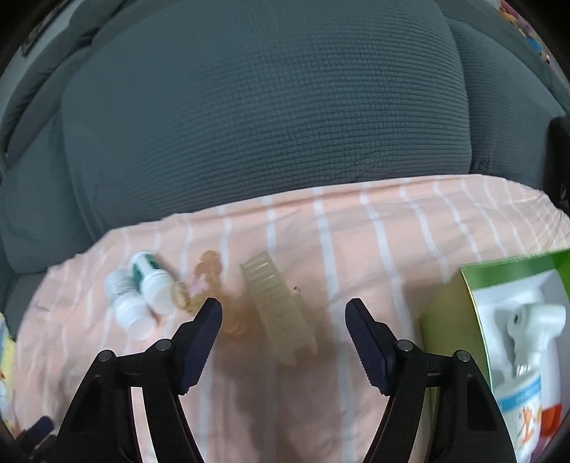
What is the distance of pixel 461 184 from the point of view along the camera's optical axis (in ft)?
0.739

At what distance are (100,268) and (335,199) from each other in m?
0.342

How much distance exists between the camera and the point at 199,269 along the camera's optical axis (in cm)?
19.3

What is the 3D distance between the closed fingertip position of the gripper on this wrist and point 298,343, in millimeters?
27

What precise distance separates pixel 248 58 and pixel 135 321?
0.904 feet

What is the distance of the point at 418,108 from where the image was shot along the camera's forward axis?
18.4 cm

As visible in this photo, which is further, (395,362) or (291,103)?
(291,103)

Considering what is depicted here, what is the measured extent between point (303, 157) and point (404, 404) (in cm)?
21.9

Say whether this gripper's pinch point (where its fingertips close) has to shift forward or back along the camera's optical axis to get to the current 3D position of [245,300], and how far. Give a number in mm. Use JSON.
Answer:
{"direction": "forward", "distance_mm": 63}

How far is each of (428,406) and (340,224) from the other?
0.186 meters

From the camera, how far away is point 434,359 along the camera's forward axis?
60mm

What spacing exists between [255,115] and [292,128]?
0.039 metres

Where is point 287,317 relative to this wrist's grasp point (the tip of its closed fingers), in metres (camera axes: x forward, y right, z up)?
(0.007, 0.001, -0.010)

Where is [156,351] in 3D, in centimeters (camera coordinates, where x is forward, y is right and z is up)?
(6.5, -4.8, -4.0)

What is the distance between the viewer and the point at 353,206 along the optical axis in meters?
0.231

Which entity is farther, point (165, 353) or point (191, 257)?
point (191, 257)

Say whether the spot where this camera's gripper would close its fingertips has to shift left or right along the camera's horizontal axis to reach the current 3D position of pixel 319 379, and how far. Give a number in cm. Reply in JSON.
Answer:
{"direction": "right", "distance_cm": 2.5}

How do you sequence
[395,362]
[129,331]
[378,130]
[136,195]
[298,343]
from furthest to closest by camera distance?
[136,195], [378,130], [129,331], [298,343], [395,362]

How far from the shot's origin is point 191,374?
67 mm

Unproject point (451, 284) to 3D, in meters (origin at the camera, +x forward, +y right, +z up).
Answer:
(0.101, 0.099, -0.024)

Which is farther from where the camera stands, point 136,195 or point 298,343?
point 136,195

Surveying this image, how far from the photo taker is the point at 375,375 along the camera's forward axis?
0.065 m

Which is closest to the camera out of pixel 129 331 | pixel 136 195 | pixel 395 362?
pixel 395 362

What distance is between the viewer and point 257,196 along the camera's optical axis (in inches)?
9.58

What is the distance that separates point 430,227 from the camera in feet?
0.648

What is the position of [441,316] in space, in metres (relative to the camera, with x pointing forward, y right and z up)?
(0.111, 0.102, -0.047)

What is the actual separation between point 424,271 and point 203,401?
22.0 cm
